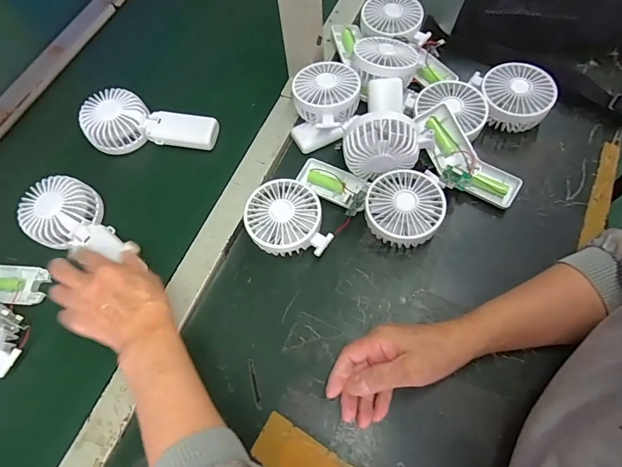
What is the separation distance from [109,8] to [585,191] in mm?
774

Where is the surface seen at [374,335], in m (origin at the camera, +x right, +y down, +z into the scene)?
(0.059, 0.095, 0.353)

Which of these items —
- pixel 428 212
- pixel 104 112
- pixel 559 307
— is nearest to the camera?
pixel 559 307

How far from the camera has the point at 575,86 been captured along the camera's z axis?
48.5 centimetres

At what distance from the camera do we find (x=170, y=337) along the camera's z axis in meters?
0.34

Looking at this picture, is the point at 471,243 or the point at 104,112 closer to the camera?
the point at 471,243

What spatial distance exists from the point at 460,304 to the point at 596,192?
0.22 m

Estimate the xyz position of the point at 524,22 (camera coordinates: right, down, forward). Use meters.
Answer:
(0.290, -0.287, 0.515)

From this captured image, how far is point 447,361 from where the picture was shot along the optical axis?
0.34 metres

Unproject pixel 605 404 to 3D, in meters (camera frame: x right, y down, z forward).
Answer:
(0.204, 0.118, 0.261)

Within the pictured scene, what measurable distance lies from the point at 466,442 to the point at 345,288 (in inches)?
7.37

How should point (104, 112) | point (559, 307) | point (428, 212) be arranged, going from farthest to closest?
point (104, 112) > point (428, 212) > point (559, 307)

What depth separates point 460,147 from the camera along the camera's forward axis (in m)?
0.44

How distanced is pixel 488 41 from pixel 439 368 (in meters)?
0.46

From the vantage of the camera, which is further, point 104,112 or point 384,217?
point 104,112

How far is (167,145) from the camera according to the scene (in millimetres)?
523

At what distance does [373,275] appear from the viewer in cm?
43.5

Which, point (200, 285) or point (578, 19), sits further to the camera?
point (578, 19)

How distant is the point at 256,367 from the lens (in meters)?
0.41

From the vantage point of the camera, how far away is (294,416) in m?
0.38

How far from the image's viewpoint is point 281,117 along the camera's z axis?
20.66 inches

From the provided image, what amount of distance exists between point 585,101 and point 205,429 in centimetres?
56.9
